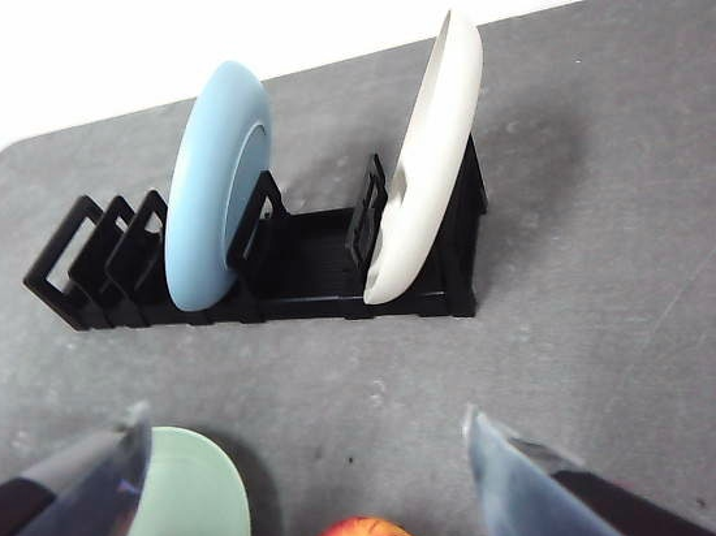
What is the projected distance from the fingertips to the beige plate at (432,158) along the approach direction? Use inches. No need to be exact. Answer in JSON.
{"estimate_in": 8}
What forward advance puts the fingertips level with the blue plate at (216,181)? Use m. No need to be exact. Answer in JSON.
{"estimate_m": 0.28}
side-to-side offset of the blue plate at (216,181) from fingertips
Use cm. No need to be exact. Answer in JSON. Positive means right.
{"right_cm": -6}
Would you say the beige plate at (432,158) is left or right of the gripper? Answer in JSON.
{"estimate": "right"}
